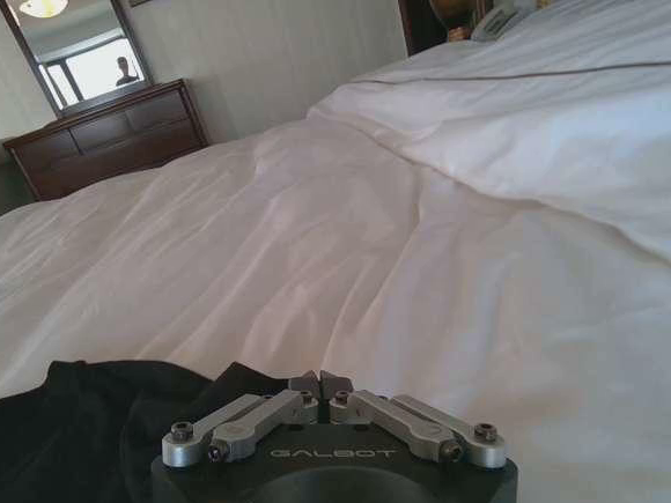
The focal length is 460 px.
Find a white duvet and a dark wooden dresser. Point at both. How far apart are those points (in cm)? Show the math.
White duvet: at (451, 243), depth ≈ 36.8 cm
Dark wooden dresser: at (150, 127), depth ≈ 274.8 cm
Difference in the image plane ≈ 135.4 cm
Depth difference = 274.8 - 36.8 = 238.0 cm
Total distance = sqrt(difference in the image plane^2 + depth difference^2) = sqrt(135.4^2 + 238.0^2) = 273.8 cm
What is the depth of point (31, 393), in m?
0.371
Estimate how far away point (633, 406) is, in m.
0.208
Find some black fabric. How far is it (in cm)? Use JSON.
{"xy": [39, 471], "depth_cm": 29.2}
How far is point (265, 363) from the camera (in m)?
0.328
